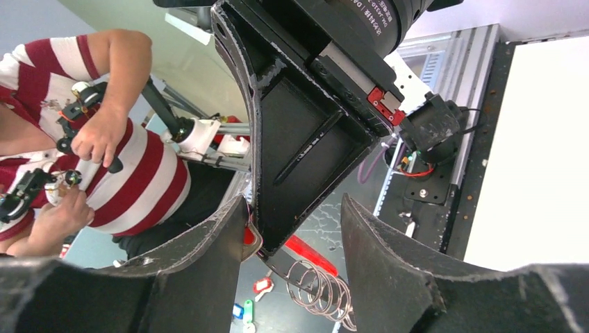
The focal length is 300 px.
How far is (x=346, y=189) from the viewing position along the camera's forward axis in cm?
62.8

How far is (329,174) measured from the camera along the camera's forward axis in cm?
15.3

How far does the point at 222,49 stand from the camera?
163 millimetres

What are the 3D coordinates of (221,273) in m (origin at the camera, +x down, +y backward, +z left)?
(0.033, -0.091, 0.023)

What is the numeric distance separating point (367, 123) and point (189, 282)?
0.11m

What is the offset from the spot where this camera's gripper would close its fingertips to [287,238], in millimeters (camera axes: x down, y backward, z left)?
(19, -2, 3)

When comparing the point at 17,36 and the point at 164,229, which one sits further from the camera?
the point at 17,36

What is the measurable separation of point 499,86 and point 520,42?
0.360ft

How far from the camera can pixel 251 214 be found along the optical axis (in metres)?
0.14

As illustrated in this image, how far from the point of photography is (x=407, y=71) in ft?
1.43

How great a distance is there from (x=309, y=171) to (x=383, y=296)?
0.09m

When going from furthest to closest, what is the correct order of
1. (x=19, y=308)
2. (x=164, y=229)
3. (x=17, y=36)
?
(x=17, y=36) > (x=164, y=229) > (x=19, y=308)

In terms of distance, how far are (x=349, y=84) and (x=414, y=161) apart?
0.48 metres

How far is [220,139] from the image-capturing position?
102.6 centimetres

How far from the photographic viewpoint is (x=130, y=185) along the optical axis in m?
0.85

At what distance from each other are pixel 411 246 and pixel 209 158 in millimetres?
936

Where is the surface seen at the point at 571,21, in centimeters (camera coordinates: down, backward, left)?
(-26.8, -54.8, -50.5)

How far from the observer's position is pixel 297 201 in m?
0.15

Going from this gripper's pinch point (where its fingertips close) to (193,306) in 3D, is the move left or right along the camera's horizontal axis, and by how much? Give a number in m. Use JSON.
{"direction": "left", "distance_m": 0.022}

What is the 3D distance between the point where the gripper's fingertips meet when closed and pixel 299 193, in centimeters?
0.5

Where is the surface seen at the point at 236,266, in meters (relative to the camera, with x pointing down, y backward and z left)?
(0.038, -0.115, 0.023)

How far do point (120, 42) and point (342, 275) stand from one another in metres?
0.77

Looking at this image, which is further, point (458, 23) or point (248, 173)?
point (248, 173)

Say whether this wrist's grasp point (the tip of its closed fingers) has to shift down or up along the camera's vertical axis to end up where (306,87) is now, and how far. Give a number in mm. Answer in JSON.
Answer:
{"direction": "up", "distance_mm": 56}

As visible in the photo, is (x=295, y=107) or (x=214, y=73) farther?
(x=214, y=73)

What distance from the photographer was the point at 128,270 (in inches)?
2.41

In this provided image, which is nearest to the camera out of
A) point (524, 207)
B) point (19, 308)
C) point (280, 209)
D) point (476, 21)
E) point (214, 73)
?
point (19, 308)
